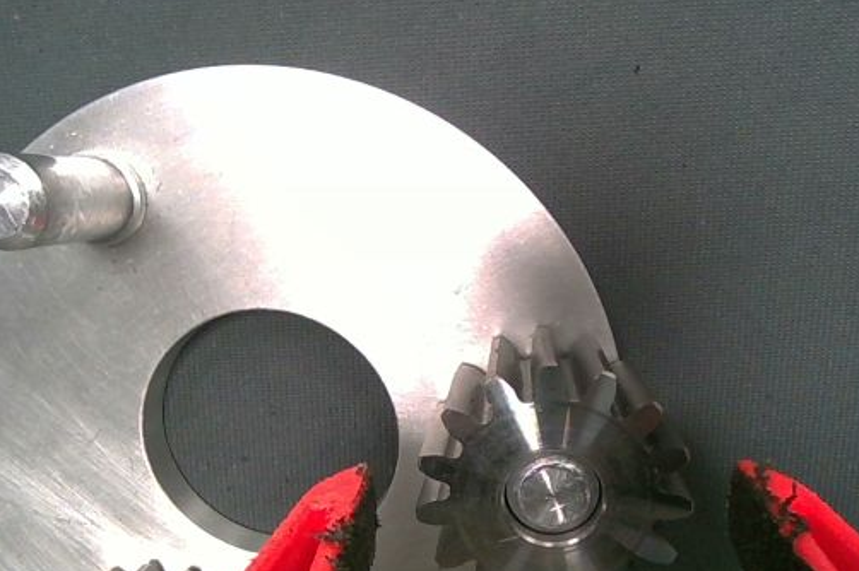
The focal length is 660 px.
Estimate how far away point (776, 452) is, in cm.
13.1
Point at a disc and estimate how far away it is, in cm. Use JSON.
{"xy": [288, 217], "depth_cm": 11.6}
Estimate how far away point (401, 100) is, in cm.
11.3
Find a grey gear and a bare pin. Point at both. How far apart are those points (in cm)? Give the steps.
Grey gear: at (553, 491), depth ≈ 9.3 cm
Bare pin: at (40, 197), depth ≈ 9.1 cm
Offset across the image ≈ 8.3 cm
Depth offset = 9.3 − 9.1 = 0.2 cm
Distance = √(offset across the image² + depth offset²) = √(8.3² + 0.2²) = 8.3 cm
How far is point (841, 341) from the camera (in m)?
0.126
